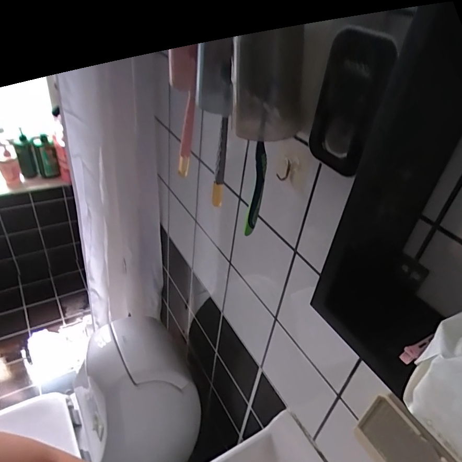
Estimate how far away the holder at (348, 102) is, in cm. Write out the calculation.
Edge pixels: (371, 30), (324, 164)
Physical span ≈ 11.8 cm
Span in the image = sqrt((371 - 324)^2 + (164 - 30)^2) = 142 px
Focal length ≈ 360 px
Depth = focal length * physical span / span in the image = 360 * 11.8 / 142 = 29.9 cm
